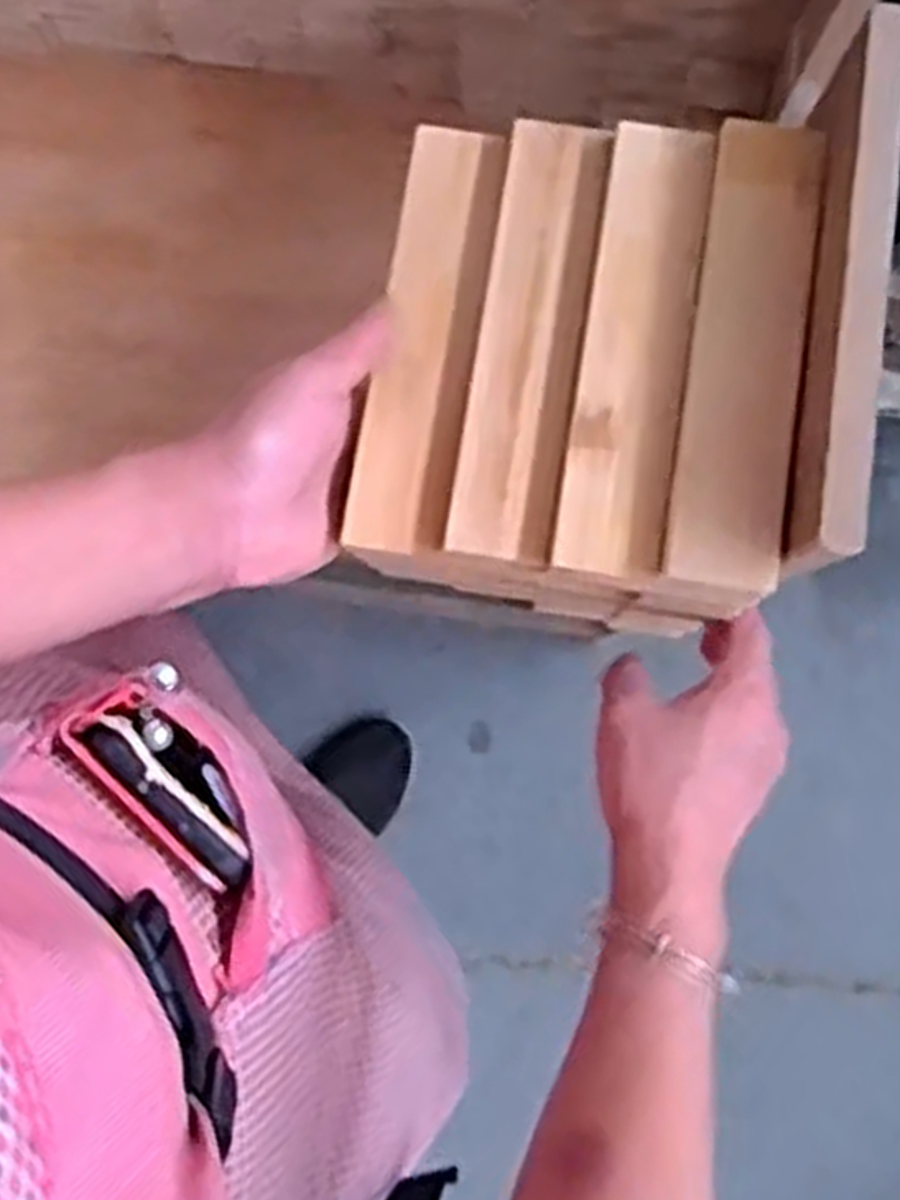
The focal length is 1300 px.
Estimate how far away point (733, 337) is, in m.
0.489
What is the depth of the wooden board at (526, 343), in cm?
52.5
